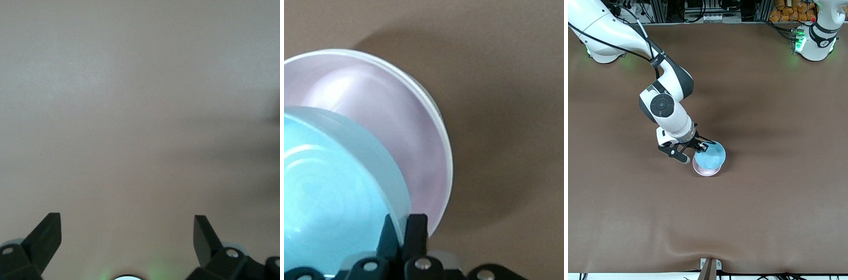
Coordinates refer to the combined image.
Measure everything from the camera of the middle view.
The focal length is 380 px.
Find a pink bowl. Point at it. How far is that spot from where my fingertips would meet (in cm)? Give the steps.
Where the fingertips would meet: at (406, 234), depth: about 16.4 cm
Pink bowl: at (390, 118), depth: about 22.3 cm
Forward = object depth - fingertip depth = 22.3 - 16.4 = 5.9 cm
Right of the fingertips: about -1.3 cm
Down from the fingertips: about -4.7 cm
Total distance = sqrt(forward^2 + right^2 + down^2) = sqrt(5.9^2 + (-1.3)^2 + (-4.7)^2) = 7.7 cm
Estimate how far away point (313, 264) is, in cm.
18.1
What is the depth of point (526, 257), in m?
0.236
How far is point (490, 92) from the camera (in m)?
0.223
